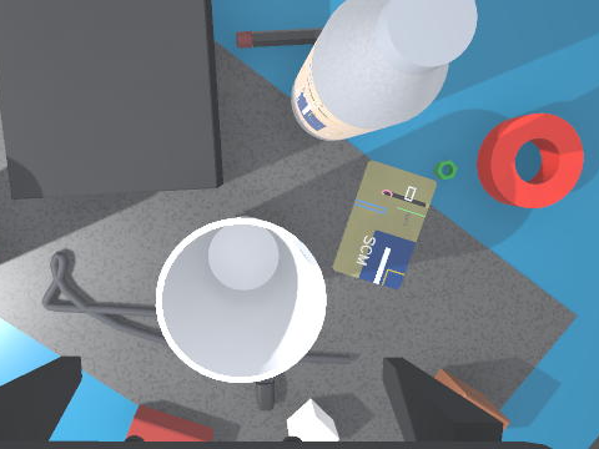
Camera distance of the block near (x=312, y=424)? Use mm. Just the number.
318

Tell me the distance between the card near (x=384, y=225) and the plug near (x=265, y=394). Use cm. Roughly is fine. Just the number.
16

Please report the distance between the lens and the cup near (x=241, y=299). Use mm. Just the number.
304

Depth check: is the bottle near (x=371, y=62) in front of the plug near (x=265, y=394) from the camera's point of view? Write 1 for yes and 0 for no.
1

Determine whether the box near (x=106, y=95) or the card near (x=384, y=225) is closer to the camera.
box

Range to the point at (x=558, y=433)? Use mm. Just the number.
372

